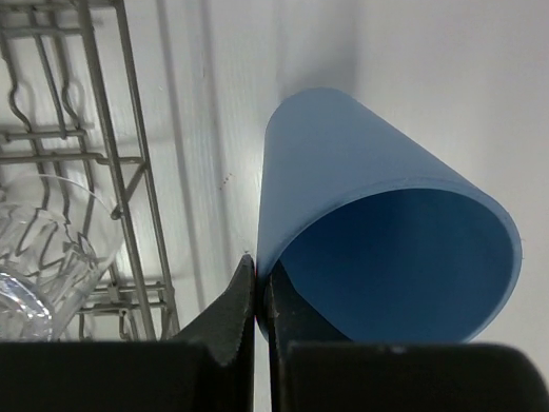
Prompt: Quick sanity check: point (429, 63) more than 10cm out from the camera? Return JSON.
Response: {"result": true}

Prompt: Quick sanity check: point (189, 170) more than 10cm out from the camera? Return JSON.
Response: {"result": true}

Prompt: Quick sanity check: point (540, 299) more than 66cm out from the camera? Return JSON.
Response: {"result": false}

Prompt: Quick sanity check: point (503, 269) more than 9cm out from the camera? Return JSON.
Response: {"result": true}

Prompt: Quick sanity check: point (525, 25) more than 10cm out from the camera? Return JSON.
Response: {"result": true}

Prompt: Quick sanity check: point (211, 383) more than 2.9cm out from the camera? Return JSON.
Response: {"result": true}

